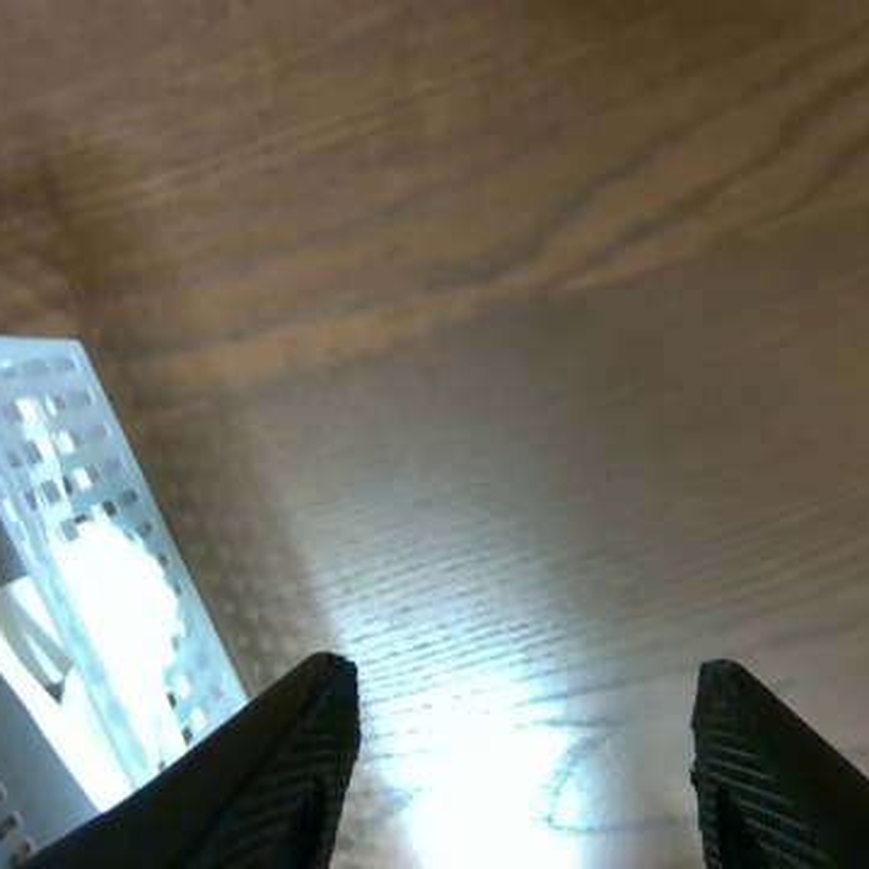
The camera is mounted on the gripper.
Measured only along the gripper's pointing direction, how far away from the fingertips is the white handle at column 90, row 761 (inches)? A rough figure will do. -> 6 inches or so.
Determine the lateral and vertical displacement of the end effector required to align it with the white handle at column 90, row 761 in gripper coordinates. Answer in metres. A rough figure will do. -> It's 0.18 metres to the left and 0.18 metres down.
